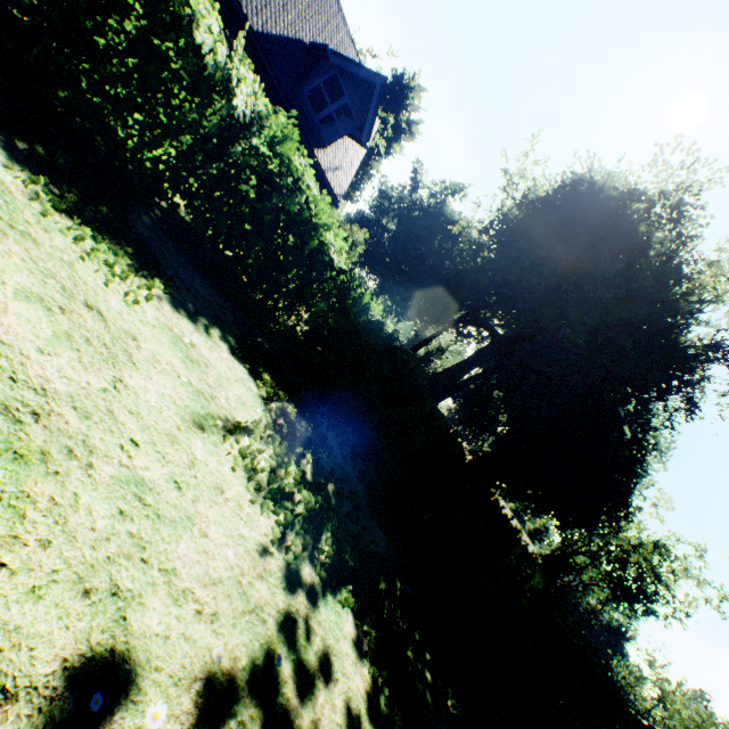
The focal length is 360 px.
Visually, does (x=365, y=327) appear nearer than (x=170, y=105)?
No

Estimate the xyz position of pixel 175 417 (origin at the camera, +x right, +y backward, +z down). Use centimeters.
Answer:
(-165, -319, 46)

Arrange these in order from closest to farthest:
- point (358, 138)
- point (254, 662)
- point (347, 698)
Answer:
point (254, 662) → point (347, 698) → point (358, 138)

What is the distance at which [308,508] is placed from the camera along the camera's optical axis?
4.53m

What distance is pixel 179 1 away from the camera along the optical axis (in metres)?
4.19

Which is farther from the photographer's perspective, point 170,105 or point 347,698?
point 170,105

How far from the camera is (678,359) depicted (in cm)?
2367

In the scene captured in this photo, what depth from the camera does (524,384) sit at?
4309 centimetres

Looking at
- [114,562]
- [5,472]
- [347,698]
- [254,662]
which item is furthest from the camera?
[347,698]

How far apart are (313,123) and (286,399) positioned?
12512 millimetres

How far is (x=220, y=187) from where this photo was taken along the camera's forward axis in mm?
5426

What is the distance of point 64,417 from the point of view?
7.22ft

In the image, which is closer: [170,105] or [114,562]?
[114,562]

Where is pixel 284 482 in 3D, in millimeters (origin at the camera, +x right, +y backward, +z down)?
(-976, -4430, 1433)

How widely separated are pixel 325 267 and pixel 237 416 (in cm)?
354

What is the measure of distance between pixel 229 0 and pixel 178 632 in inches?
612

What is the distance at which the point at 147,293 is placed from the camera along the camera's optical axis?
394cm

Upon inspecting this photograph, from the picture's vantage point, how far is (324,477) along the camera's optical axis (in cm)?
583

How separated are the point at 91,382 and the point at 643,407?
28794 millimetres

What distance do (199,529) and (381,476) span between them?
7.62 meters

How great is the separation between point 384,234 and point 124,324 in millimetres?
63470

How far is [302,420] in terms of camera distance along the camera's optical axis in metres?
6.26

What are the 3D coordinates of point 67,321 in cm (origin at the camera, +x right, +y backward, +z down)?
(-216, -265, -31)
